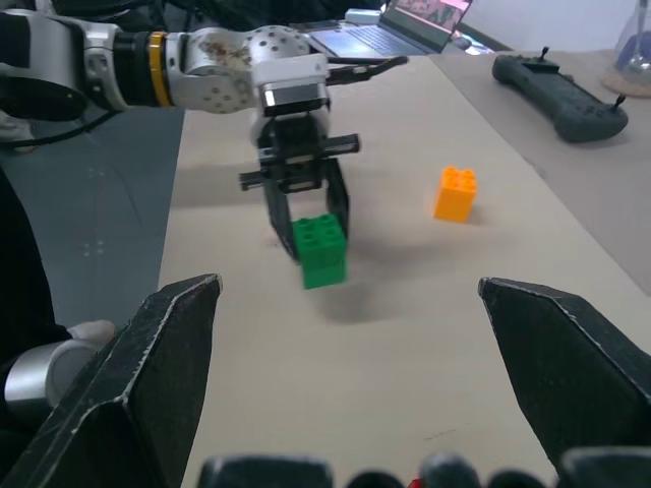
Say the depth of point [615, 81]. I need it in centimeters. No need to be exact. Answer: Roughly 63 centimeters
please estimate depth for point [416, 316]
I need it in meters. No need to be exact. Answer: Roughly 0.30 meters
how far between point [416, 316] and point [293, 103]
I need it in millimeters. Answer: Roughly 172 millimeters
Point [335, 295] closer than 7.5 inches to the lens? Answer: No
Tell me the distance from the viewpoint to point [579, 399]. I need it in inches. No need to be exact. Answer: Roughly 3 inches
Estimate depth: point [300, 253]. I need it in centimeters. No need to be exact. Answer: Roughly 26 centimeters
